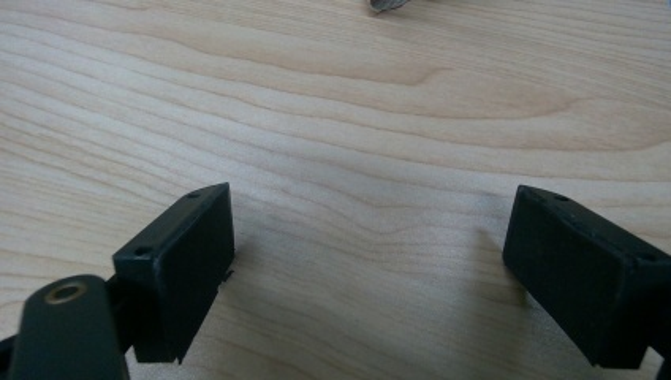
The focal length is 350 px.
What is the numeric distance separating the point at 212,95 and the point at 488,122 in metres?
0.103

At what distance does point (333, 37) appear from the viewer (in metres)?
0.146

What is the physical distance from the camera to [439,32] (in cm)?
14.7

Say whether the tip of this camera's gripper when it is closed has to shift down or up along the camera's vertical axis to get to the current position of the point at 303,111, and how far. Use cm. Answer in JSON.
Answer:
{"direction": "up", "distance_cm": 3.5}

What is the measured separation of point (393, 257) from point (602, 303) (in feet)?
0.163

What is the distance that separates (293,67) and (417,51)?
0.051m

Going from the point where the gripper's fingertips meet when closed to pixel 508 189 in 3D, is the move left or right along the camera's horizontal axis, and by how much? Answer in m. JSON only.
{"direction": "right", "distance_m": 0.047}

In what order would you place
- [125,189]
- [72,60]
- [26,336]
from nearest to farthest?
1. [26,336]
2. [125,189]
3. [72,60]

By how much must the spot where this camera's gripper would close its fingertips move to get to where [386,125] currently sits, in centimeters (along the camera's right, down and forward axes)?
(1.0, -2.9, 1.1)

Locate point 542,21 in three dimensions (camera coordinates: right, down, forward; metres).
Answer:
(0.091, -0.074, 0.149)

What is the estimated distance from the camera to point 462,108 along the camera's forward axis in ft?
0.416

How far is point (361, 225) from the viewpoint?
105 millimetres

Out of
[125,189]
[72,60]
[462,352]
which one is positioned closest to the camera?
[462,352]

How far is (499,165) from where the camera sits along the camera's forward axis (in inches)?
4.54

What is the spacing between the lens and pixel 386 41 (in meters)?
0.144

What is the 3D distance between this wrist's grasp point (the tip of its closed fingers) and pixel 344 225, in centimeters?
1.0

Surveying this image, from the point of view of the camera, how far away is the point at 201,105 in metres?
0.129

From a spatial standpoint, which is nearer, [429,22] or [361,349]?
[361,349]

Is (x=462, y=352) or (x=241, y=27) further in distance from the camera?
(x=241, y=27)

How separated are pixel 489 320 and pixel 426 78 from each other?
3.52 inches

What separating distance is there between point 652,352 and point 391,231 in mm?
67

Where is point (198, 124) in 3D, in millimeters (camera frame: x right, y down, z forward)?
(-49, -24, 124)

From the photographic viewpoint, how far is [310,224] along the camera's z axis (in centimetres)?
10.6

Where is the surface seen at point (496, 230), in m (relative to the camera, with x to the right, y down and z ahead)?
(0.049, 0.012, 0.104)

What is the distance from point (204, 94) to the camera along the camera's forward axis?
0.131m

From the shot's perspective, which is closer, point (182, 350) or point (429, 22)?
point (182, 350)
